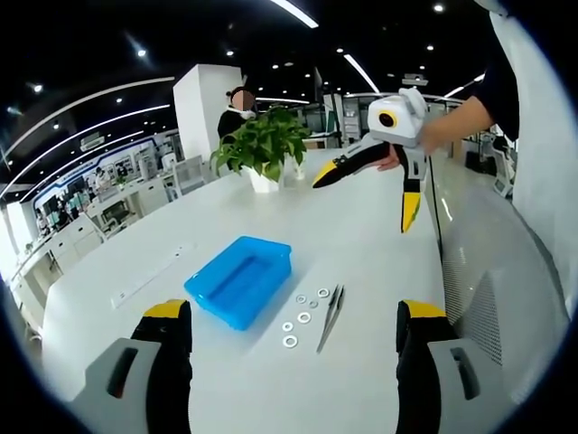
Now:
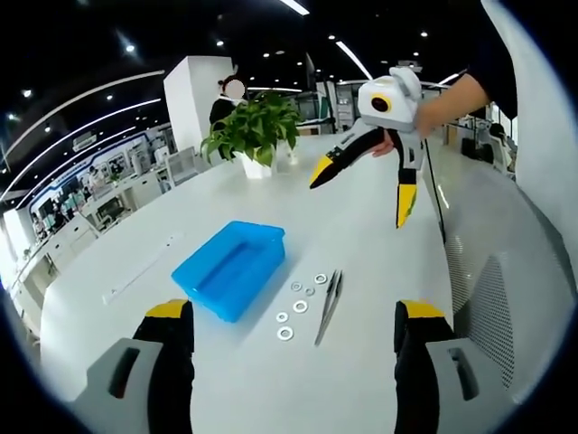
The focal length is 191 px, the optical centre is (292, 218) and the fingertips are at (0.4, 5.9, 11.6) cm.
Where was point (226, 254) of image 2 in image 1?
[236, 267]
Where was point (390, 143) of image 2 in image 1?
[395, 159]
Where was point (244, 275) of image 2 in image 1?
[254, 288]
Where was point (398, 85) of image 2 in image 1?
[405, 103]
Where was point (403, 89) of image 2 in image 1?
[409, 108]
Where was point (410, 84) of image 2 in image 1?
[416, 103]
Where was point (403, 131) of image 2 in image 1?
[408, 146]
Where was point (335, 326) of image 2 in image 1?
[336, 336]
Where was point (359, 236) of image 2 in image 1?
[361, 252]
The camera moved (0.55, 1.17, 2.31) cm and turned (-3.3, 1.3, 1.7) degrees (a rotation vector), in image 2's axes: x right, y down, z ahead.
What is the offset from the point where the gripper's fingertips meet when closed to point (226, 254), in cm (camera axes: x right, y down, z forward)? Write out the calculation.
Same point in image 1: (236, 267)
Lens distortion: small
With the camera's turn undone = (236, 267) rotated by (3.3, -1.3, -1.7) degrees = (233, 257)
Disparity in x = 233 - 226 = 7 px, too small to triangulate
Depth ~ 33.8 cm
Right of the camera ~ -12.4 cm
Down from the camera ~ 6.8 cm
Offset = (right, down, depth) - fingertips = (-12.4, 6.8, 33.8) - (0.4, 5.9, 11.6) = (-12.8, 0.9, 22.2) cm
If I closed now, would that point be between the fingertips? no
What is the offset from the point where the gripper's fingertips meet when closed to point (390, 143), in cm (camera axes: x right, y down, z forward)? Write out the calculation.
Same point in image 1: (395, 159)
Lens distortion: too large to triangulate
Depth ~ 24.4 cm
Right of the camera ~ 14.7 cm
Down from the camera ~ -11.2 cm
Offset = (right, down, depth) - fingertips = (14.7, -11.2, 24.4) - (0.4, 5.9, 11.6) = (14.3, -17.1, 12.8) cm
If I closed now, would that point be between the fingertips? no
